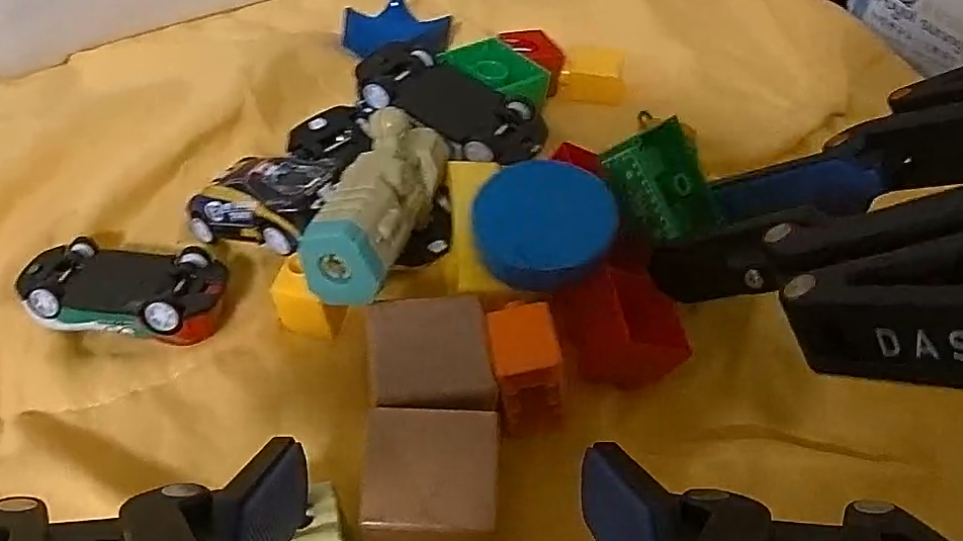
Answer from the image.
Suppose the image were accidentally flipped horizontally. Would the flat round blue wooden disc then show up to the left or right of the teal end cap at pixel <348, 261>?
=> Left.
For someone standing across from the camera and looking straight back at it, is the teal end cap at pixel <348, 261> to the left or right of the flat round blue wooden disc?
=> Right.
